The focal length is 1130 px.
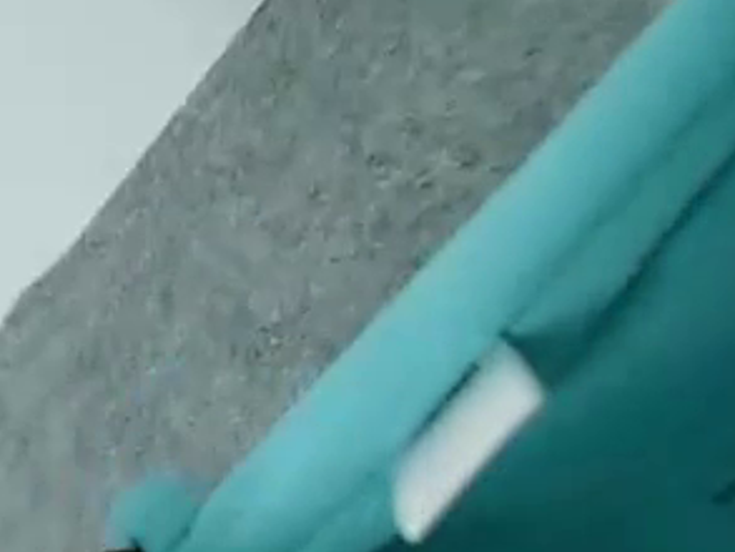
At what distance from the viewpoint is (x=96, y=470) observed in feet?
1.19

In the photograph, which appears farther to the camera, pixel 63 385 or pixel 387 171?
pixel 63 385

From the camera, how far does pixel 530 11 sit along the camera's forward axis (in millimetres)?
327

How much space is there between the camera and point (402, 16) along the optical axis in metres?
0.35

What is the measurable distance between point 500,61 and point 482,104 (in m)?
0.01

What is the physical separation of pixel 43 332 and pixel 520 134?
183 mm

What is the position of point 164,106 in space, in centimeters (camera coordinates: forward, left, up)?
(37.7, 6.7, 5.6)

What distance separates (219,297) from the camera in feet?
1.17

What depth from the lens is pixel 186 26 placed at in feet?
1.20

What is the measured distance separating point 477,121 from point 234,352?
9.8cm

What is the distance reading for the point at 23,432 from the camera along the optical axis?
15.25 inches

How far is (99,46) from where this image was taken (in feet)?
1.16

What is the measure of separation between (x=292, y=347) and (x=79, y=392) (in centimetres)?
9.0

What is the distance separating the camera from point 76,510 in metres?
0.36

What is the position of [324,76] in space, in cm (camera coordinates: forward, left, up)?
(35.8, 1.4, 6.1)

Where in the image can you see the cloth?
[728,437]

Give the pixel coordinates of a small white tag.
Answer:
[465,442]
